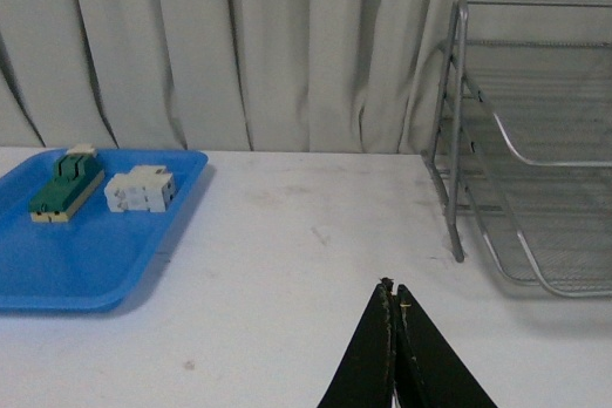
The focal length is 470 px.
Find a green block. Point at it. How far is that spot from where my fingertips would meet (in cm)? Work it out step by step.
Where the fingertips would meet: at (383, 283), depth ≈ 10.2 cm
Green block: at (67, 185), depth ≈ 59.5 cm
Ahead = object depth - fingertip depth = 59.5 - 10.2 = 49.3 cm
Right of the fingertips ≈ -36.0 cm
Down from the fingertips ≈ -2.0 cm
Total distance = √(ahead² + right² + down²) = √(49.3² + (-36.0)² + (-2.0)²) = 61.1 cm
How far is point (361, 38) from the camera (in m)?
0.65
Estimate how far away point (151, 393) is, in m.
0.37
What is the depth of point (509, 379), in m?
0.39
